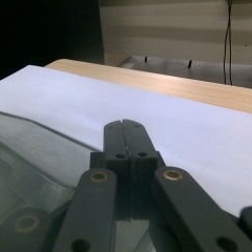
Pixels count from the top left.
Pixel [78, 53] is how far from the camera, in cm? I'd say 120 centimeters.
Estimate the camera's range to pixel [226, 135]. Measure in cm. Around 29 centimeters.
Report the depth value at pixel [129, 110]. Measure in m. 0.35 meters, roughly.
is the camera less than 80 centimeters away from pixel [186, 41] no
